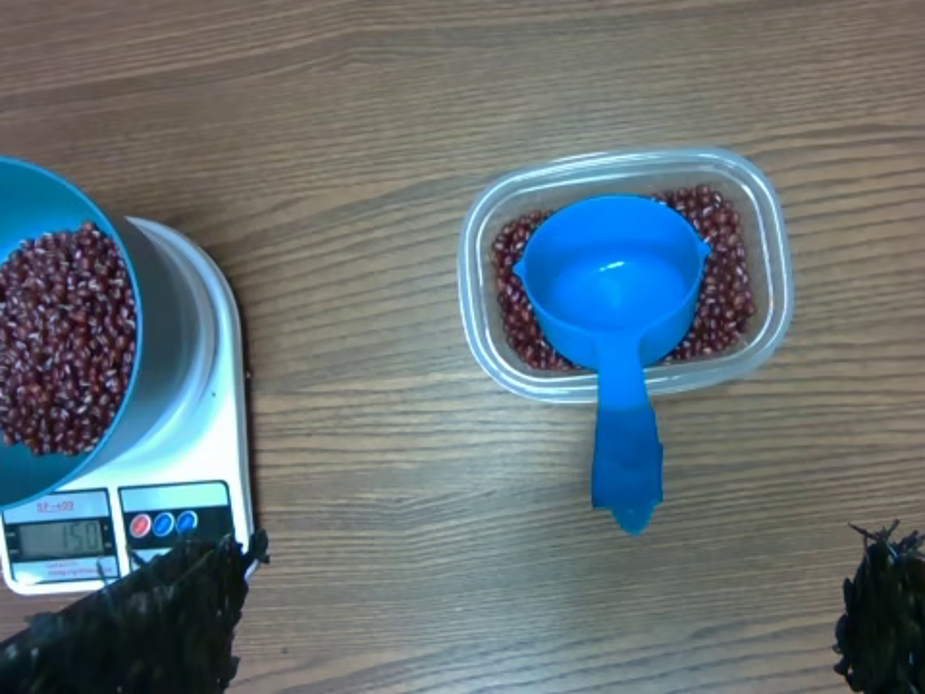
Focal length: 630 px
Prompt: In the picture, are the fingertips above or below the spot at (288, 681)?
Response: above

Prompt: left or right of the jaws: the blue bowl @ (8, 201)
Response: left

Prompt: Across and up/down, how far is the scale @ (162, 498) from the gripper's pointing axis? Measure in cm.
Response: 23.2 centimetres to the left; 16.4 centimetres down

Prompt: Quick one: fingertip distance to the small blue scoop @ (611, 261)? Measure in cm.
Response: 25.3 centimetres

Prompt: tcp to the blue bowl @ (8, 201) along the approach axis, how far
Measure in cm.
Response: 25.4 centimetres

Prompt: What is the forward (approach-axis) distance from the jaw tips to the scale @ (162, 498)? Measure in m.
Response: 0.222 metres

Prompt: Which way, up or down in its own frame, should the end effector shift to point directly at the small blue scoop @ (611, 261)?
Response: down

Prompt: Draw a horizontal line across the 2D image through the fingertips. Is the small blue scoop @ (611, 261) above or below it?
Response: above

